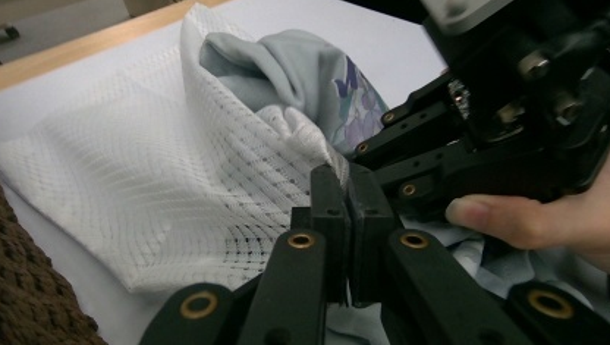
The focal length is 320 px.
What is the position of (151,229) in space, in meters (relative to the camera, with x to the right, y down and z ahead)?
(-0.096, 0.036, 0.200)

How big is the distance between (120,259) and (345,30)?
1.140ft

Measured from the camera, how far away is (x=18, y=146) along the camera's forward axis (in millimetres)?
260

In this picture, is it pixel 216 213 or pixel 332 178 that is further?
pixel 216 213

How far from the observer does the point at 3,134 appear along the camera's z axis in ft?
0.886

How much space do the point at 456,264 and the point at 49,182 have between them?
278 mm

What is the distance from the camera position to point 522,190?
9.4 cm

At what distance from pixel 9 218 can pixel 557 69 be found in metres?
0.285

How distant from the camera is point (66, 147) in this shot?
0.851 feet

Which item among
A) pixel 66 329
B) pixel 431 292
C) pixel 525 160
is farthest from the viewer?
pixel 66 329

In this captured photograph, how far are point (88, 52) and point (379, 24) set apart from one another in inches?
14.32

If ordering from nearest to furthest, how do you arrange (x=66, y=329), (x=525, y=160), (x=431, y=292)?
(x=431, y=292) < (x=525, y=160) < (x=66, y=329)

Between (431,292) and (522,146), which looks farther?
(522,146)

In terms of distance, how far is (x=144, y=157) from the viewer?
0.765 ft

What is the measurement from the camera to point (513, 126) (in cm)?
9.0

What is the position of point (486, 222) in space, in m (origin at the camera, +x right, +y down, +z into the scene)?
(0.055, 0.015, 0.096)

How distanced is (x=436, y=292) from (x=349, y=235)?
1.43 inches

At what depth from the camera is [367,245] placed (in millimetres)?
92

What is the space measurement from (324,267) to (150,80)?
31.4 centimetres

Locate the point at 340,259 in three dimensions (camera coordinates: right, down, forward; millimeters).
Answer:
(11, 26, 94)

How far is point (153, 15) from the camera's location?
464 millimetres

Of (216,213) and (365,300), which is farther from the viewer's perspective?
(216,213)

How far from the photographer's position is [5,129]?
0.899 ft
